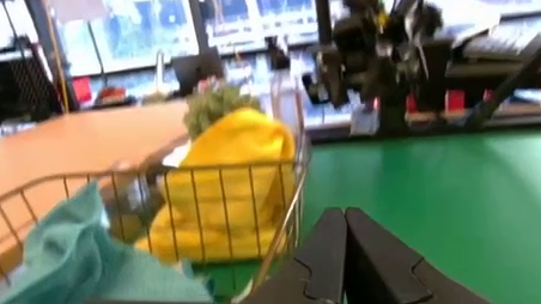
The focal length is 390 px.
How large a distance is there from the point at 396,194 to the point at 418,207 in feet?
0.147

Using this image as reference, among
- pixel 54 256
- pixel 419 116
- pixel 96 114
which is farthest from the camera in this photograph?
pixel 96 114

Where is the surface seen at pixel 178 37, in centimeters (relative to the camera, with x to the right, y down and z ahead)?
(-83.3, -104.8, 363.9)

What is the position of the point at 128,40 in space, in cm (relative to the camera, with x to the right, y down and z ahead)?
(-132.0, -104.6, 373.5)

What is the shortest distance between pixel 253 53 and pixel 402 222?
328.6cm

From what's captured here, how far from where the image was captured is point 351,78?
57.4cm

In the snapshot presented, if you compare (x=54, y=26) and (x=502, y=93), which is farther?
(x=54, y=26)

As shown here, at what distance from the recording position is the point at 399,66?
1.752 feet

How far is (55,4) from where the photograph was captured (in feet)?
11.530

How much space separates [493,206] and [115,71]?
12.881 feet

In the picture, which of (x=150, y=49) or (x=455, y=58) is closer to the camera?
(x=455, y=58)

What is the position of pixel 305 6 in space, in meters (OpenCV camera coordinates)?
(0.310, -1.256, 3.360)

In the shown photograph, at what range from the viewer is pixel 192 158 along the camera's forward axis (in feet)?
1.274

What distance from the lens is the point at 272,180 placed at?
1.272ft

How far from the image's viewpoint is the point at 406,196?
0.503 metres

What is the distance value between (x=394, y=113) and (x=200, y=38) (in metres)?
3.171

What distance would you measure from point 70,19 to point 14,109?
146.2 cm

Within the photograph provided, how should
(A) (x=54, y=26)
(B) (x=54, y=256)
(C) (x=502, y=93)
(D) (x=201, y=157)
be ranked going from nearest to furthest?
(B) (x=54, y=256) < (D) (x=201, y=157) < (C) (x=502, y=93) < (A) (x=54, y=26)

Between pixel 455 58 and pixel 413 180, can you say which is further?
pixel 455 58

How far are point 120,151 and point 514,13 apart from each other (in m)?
3.198

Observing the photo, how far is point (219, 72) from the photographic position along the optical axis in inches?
98.47

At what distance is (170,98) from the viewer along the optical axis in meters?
2.391

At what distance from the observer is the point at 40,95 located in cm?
236.5
